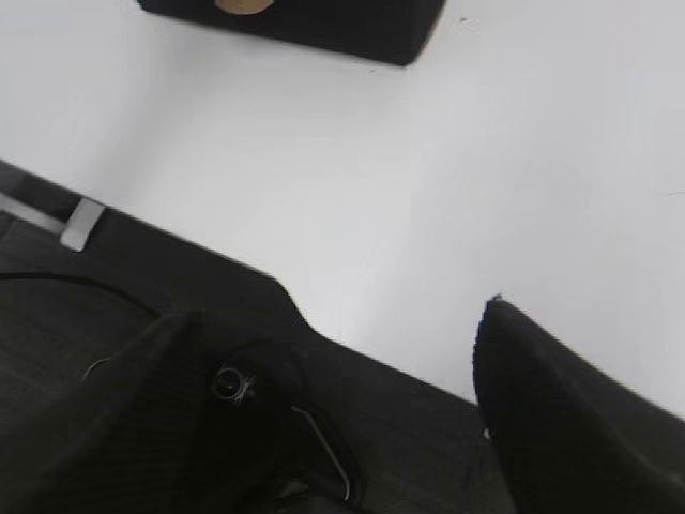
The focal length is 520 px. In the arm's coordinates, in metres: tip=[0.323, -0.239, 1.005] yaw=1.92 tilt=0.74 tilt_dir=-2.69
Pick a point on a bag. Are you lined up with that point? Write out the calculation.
Bag: at (321, 21)
Going straight down, the gripper lands at: (377, 400)
Offset right in the image ≈ -0.025 m
Offset up in the image ≈ 0.244 m
Image right, in the arm's axes = (cos(yaw), sin(yaw)) = (cos(1.92), sin(1.92)) = (-0.342, 0.940)
Image up, in the arm's axes = (-sin(yaw), cos(yaw)) = (-0.940, -0.342)
Move = offset right * image right + offset up * image up = -0.025 * (-0.342, 0.940) + 0.244 * (-0.940, -0.342) = (-0.221, -0.107) m
Target = tip + move = (0.323, -0.239) + (-0.221, -0.107) = (0.102, -0.346) m
Length of the move = sqrt((-0.221)^2 + (-0.107)^2) = 0.246 m
Lined up (within 0.02 m)? 0.246 >= 0.02, so no
